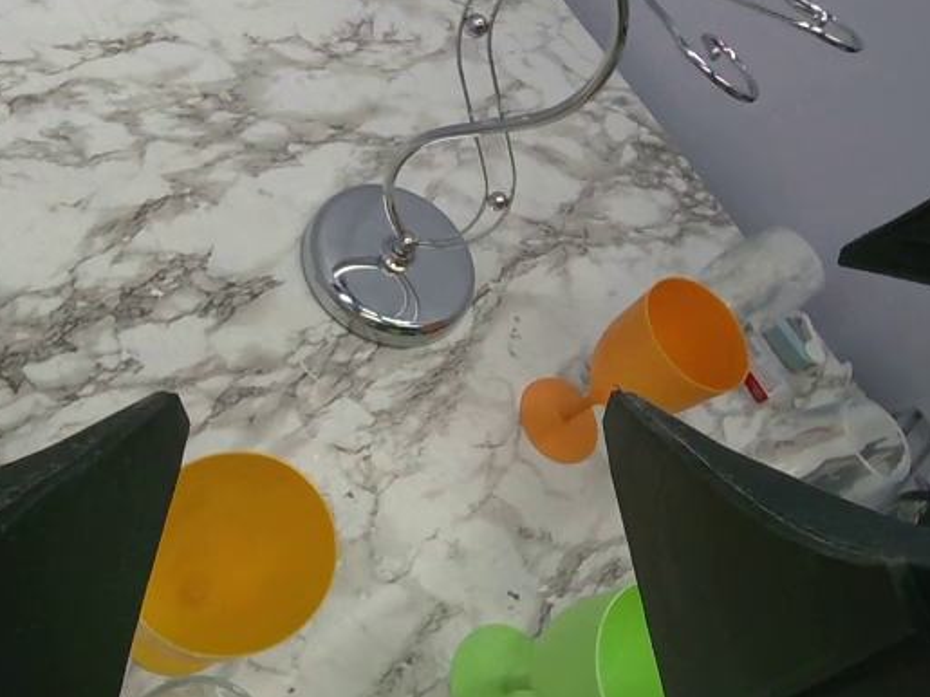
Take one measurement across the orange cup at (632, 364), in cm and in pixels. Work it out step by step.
True span ~ 18.4 cm
Endpoints: (521, 418), (734, 316)
Span in pixels = sqrt((734 - 521)**2 + (418 - 316)**2) = 236 px
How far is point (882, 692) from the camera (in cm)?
6.3
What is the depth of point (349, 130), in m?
0.647
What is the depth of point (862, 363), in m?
0.822
